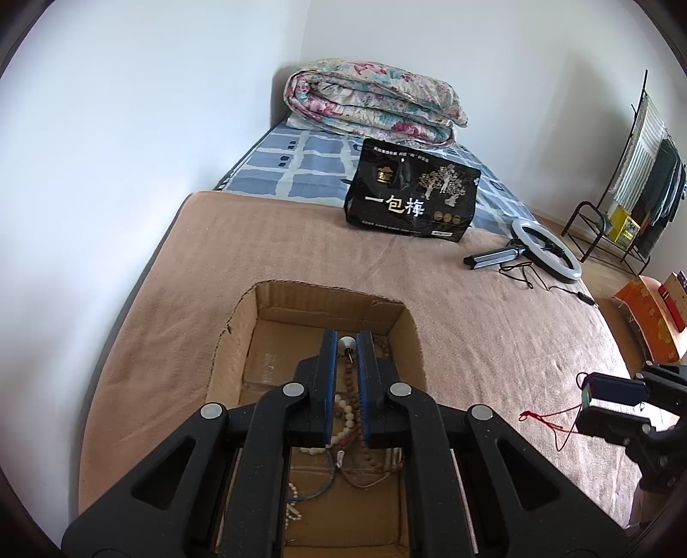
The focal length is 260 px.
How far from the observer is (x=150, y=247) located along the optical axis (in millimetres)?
323

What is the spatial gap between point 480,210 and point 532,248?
0.21 metres

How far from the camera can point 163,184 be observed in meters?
0.33

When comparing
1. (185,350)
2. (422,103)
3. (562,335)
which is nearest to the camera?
(185,350)

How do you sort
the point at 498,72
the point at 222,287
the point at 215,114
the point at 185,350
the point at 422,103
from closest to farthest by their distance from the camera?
1. the point at 185,350
2. the point at 222,287
3. the point at 215,114
4. the point at 422,103
5. the point at 498,72

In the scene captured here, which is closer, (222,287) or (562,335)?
(222,287)

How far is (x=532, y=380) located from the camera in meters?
0.29

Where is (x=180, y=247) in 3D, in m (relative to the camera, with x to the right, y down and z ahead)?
(-0.246, -0.034, 0.343)

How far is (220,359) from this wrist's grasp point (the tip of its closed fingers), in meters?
0.13

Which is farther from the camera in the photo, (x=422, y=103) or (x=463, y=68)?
(x=463, y=68)

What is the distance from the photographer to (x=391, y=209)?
43.2 cm

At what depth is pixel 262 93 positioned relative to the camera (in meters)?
0.70

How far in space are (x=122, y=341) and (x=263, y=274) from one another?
0.21 m

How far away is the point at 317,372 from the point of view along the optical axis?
0.09m

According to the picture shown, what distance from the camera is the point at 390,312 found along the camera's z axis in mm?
277

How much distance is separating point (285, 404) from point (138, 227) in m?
0.36

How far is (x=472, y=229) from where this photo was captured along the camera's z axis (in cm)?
54.2

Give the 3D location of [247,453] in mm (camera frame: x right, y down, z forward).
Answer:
(-24, 46, 51)

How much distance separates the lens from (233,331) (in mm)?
221

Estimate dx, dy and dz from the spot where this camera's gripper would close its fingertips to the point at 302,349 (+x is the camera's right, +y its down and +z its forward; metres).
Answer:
(-0.045, 0.049, 0.141)

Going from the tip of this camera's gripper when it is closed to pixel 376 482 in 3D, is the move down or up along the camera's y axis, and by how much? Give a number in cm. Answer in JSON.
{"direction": "down", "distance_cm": 15.1}

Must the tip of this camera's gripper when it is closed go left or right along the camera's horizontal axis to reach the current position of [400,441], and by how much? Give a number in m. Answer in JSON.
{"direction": "right", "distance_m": 0.017}

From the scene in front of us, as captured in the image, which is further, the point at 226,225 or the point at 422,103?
the point at 422,103

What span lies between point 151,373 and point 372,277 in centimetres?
31.4

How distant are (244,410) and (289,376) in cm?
18.4

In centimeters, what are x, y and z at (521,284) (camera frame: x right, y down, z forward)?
(35.5, 2.8, 44.4)

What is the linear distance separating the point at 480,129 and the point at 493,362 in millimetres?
1557
